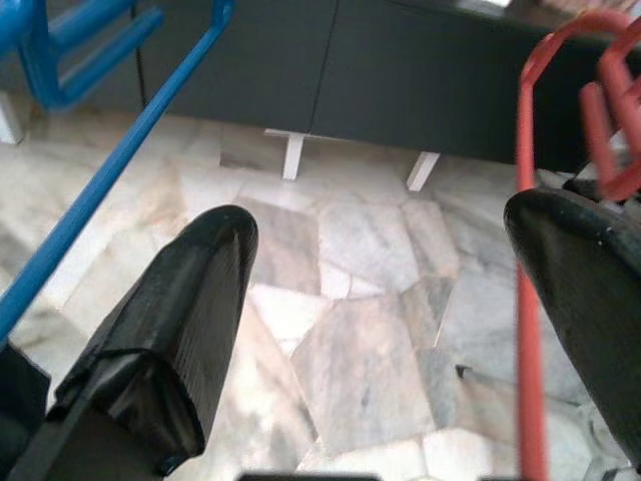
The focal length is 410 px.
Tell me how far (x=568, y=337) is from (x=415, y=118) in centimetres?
95.6

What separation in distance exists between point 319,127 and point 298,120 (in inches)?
2.21

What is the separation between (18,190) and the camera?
0.89 metres

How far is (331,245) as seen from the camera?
3.371 feet

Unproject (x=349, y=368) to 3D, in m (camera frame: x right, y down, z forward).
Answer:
(0.061, 0.271, 0.825)

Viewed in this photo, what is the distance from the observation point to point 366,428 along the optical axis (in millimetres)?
757

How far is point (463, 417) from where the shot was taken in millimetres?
818

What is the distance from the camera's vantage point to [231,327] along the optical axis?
86 millimetres

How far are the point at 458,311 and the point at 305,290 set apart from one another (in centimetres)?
38.6

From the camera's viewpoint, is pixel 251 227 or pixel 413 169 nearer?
pixel 251 227

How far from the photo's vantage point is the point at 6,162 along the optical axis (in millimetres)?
931

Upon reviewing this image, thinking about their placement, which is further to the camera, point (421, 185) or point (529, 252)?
point (421, 185)

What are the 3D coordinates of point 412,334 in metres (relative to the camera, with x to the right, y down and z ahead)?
(0.211, 0.223, 0.916)

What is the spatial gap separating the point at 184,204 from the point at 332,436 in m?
0.62

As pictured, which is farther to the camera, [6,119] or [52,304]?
[6,119]

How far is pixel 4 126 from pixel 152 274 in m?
1.21

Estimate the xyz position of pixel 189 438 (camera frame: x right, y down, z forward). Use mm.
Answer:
(-23, 36, 71)

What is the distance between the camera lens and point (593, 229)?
7.5 centimetres

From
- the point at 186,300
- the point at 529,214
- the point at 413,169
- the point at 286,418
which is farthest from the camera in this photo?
the point at 413,169

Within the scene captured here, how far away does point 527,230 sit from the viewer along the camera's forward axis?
0.305 ft

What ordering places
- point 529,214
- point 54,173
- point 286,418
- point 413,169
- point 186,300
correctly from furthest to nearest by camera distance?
1. point 413,169
2. point 54,173
3. point 286,418
4. point 529,214
5. point 186,300

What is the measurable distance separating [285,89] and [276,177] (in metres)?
0.29

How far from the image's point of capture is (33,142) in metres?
0.99
